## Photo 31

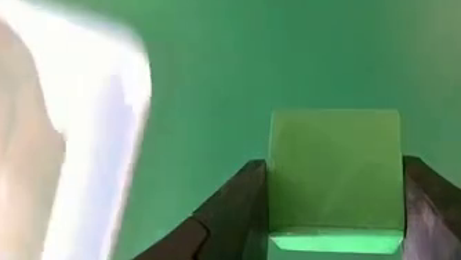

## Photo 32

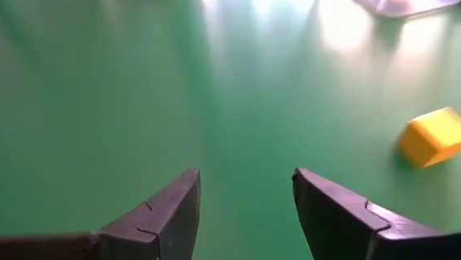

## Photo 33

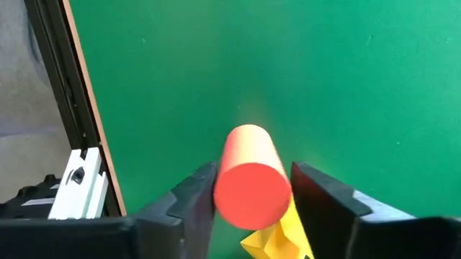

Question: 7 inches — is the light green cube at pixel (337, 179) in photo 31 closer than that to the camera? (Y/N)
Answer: Y

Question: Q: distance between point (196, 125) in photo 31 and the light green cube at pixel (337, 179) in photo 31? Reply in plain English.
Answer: Roughly 4.6 inches.

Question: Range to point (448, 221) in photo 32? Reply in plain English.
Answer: Close to 7.6 inches.

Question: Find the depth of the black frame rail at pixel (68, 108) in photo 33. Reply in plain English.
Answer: I'd say 5.8 inches.

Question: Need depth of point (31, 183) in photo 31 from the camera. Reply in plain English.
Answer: Maybe 9.1 inches.

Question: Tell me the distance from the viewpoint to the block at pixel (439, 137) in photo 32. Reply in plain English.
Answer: Maybe 7.8 inches.

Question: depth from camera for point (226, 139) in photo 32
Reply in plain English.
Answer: 9.6 inches, roughly.

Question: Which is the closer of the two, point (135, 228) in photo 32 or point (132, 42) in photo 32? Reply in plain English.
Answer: Point (135, 228) in photo 32 is nearer.

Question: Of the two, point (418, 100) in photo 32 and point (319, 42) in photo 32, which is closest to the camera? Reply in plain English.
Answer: Point (418, 100) in photo 32 is nearer the lens.

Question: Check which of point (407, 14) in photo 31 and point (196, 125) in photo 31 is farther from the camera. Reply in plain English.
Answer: Point (196, 125) in photo 31.

